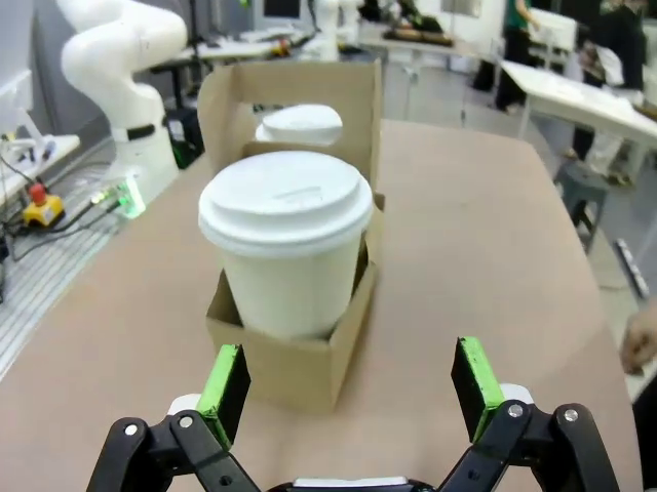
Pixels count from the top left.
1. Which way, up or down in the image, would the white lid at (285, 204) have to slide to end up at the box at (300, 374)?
Down.
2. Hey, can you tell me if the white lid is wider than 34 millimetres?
Yes.
